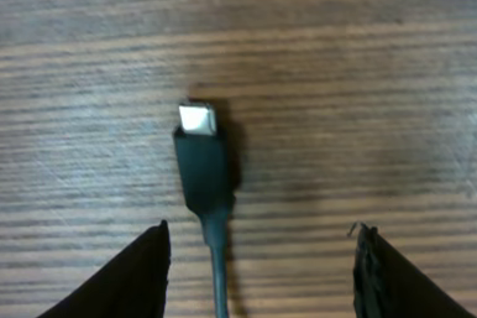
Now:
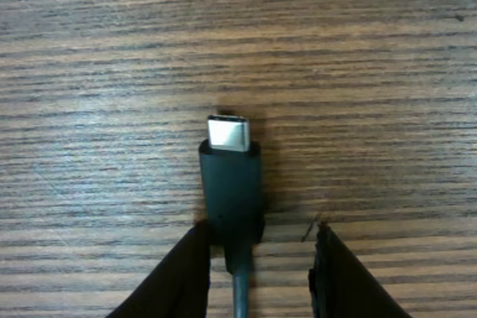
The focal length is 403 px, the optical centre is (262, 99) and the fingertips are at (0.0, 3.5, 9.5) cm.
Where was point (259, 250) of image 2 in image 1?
[235, 226]
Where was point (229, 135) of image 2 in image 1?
[198, 120]
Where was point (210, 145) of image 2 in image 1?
[183, 130]
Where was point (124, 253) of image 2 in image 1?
[117, 230]
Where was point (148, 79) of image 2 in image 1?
[134, 77]
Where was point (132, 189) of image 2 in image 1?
[123, 174]
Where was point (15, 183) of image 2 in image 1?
[20, 170]
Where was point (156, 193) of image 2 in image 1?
[144, 177]
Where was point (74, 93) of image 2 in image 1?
[70, 90]
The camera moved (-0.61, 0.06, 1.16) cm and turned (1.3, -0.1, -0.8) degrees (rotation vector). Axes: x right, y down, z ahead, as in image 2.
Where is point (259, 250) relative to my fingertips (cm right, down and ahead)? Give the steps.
In image 1: (235, 226)
Lens distortion: small
Corrected for the turn = (235, 226) rotated by (-1.3, 0.1, 0.8) degrees = (234, 236)
Parallax in x = 234 - 259 = -25 px
Pixels from centre = 234 - 262 = -28 px
Depth = (focal length * move right - pixels from centre * move ahead) / parallax = (403 * (-0.61) - (-28) * 1.16) / (-25) = (-245.83 - (-32.48)) / (-25) = -213.35 / (-25) = 8.5 cm
Right of the camera = (x - centre x) * depth / focal length = (259 - 262) * 8.5 / 403 = -0.1 cm
Down from the camera = (y - centre y) * depth / focal length = (250 - 99) * 8.5 / 403 = 3.2 cm
Offset = (right, down, depth) - fingertips = (-0.1, 3.2, 8.5) - (0.0, 3.5, 9.5) = (-0.1, -0.3, -1.0) cm
Between the fingers? yes
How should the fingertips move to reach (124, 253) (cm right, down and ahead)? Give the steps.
In image 1: (117, 230)
Lens distortion: small
Corrected for the turn = (117, 230) rotated by (-1.3, 0.1, 0.8) degrees = (115, 238)
Parallax in y = 238 - 253 = -15 px
Pixels from centre = 238 - 99 = 139 px
Depth = (focal length * move down - pixels from centre * move ahead) / parallax = (403 * 0.06 - 139 * 1.16) / (-15) = (24.18 - 161.24) / (-15) = -137.06 / (-15) = 9.1 cm
Right of the camera = (x - centre x) * depth / focal length = (124 - 262) * 9.1 / 403 = -3.1 cm
Down from the camera = (y - centre y) * depth / focal length = (253 - 99) * 9.1 / 403 = 3.5 cm
Offset = (right, down, depth) - fingertips = (-3.1, 3.5, 9.1) - (0.0, 3.5, 9.5) = (-3.1, 0.0, -0.4) cm
Between the fingers? maybe
